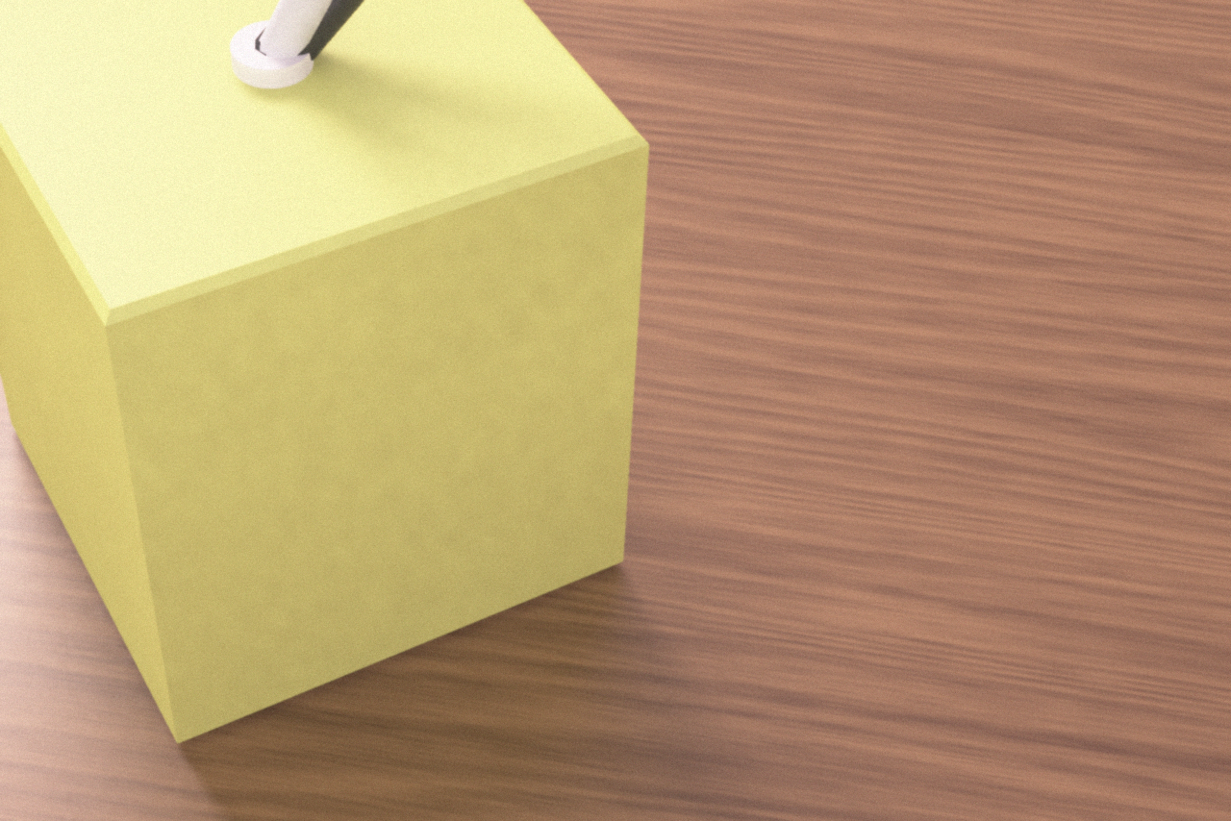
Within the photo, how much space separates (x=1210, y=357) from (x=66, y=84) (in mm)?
329

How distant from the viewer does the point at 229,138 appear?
47.0 centimetres

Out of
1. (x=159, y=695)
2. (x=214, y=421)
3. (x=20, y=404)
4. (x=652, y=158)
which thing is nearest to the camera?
(x=214, y=421)

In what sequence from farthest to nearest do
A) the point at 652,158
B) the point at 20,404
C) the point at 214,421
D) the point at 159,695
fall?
the point at 652,158, the point at 20,404, the point at 159,695, the point at 214,421

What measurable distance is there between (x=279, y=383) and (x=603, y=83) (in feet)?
0.892

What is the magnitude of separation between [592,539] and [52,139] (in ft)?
0.557

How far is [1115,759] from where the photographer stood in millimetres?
540

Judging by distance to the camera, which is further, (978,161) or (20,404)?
(978,161)

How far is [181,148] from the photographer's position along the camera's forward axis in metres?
0.467

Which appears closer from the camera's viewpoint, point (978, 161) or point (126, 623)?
point (126, 623)

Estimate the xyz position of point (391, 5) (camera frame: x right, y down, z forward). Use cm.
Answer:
(-5.0, -9.0, 50.4)

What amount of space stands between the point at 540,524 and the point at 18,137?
15.6cm

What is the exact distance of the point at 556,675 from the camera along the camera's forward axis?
55.2 centimetres

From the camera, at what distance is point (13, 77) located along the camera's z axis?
1.580ft

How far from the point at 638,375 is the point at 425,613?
11.0 cm

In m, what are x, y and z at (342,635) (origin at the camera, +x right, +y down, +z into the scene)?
(-0.064, 0.053, 0.536)

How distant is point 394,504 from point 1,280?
0.355 feet

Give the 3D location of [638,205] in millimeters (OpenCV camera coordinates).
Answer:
(5, -44, 488)

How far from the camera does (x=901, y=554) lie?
583 millimetres

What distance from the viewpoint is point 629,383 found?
1.731ft

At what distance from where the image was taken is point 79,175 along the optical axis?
0.460 m

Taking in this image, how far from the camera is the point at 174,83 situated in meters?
0.482
